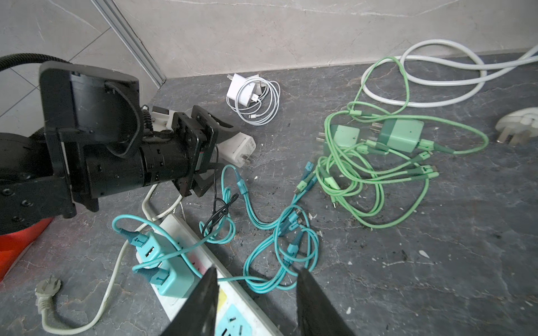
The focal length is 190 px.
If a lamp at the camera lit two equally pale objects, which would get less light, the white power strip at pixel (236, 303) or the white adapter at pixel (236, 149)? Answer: The white adapter.
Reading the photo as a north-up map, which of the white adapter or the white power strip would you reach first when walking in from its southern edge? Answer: The white power strip.
